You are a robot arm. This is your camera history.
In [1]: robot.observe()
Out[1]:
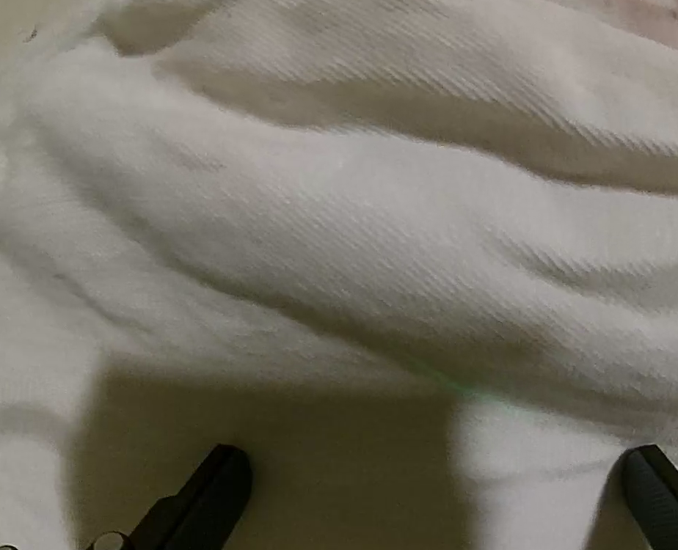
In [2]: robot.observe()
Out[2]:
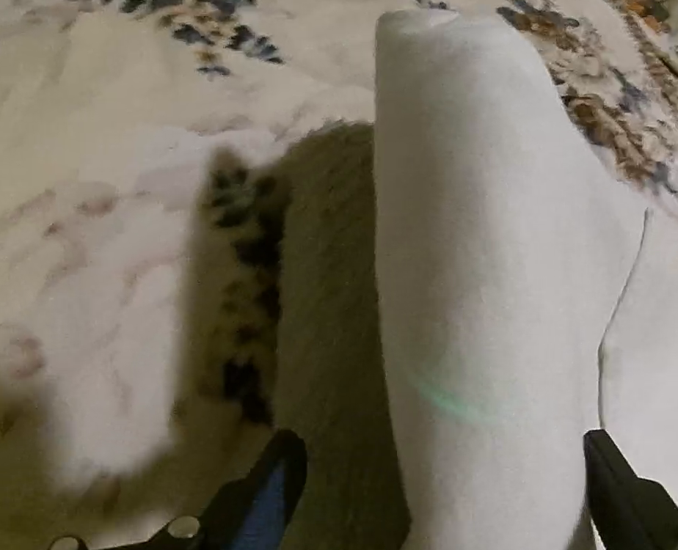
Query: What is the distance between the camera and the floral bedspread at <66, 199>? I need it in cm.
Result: 17.4 cm
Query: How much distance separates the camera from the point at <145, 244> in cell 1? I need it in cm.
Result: 10.2 cm
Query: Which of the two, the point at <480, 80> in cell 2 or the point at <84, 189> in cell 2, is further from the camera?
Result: the point at <84, 189> in cell 2
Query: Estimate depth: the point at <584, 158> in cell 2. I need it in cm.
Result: 12.4 cm
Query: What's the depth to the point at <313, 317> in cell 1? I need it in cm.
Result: 9.2 cm
